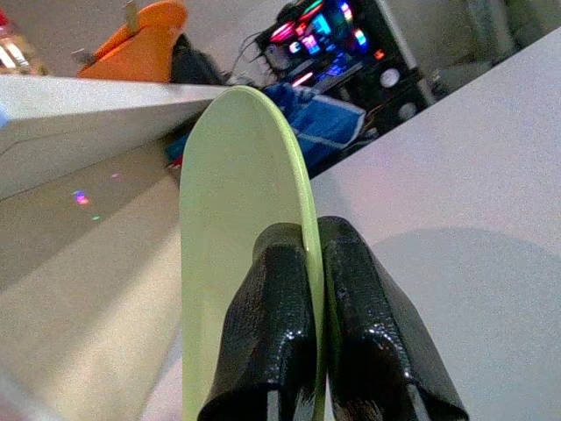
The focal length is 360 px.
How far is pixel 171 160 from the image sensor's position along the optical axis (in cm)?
91.5

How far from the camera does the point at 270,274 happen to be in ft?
0.215

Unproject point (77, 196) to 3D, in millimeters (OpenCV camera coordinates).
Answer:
(-321, -18, 557)

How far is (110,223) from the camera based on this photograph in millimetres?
589

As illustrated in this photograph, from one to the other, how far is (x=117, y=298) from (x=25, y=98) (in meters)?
0.326

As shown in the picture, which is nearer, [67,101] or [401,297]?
[401,297]

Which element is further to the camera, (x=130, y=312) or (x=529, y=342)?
(x=130, y=312)

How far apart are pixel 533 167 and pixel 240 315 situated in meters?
0.374

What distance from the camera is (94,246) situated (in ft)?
1.729

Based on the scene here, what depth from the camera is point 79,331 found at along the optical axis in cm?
42.8

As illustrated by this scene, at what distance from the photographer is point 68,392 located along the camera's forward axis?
377mm

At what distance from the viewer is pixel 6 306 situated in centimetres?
37.2

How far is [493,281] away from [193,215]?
0.701ft

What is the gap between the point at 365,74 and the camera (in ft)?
3.403

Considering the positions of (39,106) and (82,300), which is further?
(82,300)

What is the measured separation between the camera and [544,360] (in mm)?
188

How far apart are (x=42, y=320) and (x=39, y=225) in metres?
0.133

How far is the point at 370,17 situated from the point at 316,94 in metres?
0.458

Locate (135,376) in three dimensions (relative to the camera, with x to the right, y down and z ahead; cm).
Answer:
(-18.9, 22.0, 46.0)

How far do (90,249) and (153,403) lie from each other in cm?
24.4

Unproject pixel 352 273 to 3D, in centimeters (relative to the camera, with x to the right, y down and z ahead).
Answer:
(1.3, 1.2, 6.6)

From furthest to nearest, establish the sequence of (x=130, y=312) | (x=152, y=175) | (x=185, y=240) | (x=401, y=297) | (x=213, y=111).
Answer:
1. (x=152, y=175)
2. (x=130, y=312)
3. (x=185, y=240)
4. (x=213, y=111)
5. (x=401, y=297)

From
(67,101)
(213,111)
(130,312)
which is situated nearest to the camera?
(213,111)
